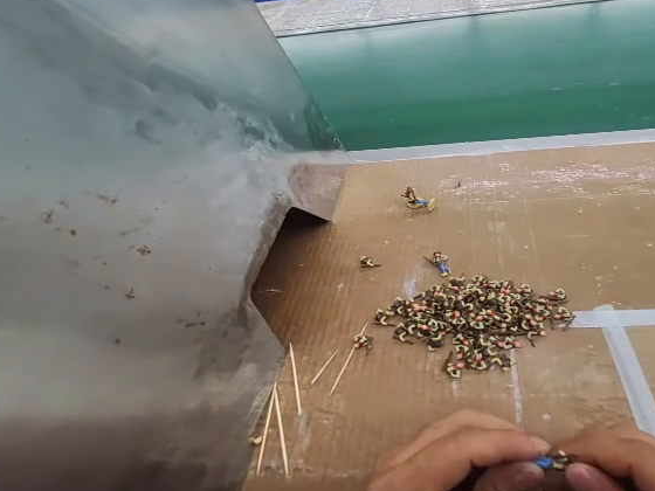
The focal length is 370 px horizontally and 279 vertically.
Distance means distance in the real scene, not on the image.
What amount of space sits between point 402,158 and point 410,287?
216mm

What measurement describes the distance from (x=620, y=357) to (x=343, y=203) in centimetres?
31.3

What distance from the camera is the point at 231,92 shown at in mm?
264

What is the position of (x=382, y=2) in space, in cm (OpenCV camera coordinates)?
(12.1, -85.4, 86.2)

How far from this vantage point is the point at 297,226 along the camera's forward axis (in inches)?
16.97

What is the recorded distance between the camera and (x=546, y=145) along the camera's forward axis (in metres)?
0.359

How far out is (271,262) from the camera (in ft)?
1.362

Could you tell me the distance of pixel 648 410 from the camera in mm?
216

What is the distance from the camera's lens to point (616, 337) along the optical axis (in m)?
0.243

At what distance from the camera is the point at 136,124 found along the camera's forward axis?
0.708 ft

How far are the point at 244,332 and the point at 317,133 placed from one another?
23.8 centimetres

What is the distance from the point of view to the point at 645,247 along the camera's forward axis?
26.4 centimetres

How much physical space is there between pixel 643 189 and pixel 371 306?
0.297m

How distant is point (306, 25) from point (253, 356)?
1015mm

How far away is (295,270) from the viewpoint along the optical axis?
0.395m

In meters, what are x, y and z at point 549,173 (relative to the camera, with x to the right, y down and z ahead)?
(0.230, -0.097, 0.342)

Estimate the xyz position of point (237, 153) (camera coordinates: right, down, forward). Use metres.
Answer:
(-0.061, -0.086, 0.280)

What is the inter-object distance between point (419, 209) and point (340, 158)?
0.130 m
